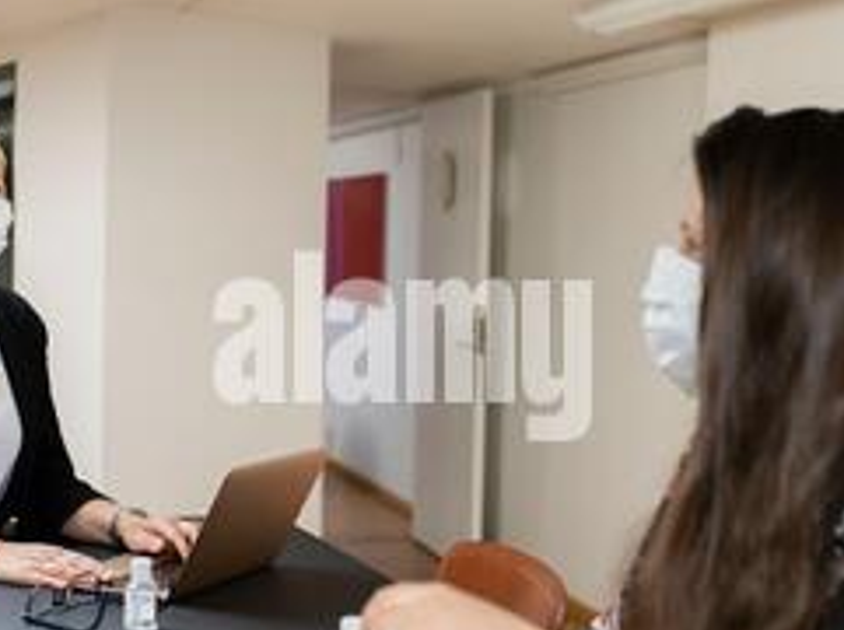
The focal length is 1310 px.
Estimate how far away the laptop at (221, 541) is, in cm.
195.3
